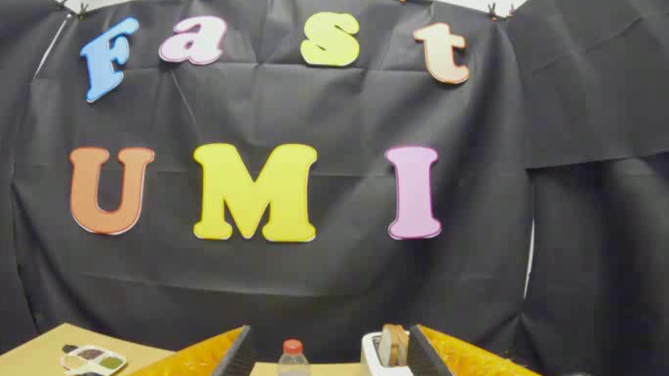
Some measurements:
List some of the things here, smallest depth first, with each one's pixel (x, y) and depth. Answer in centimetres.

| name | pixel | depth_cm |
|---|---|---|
| bread slice | [393, 345] | 49.0 |
| orange foam letter | [87, 162] | 76.5 |
| blue foam letter | [99, 54] | 79.8 |
| yellow foam letter | [280, 188] | 84.7 |
| yellow foam letter | [331, 41] | 91.7 |
| orange foam letter | [438, 39] | 94.2 |

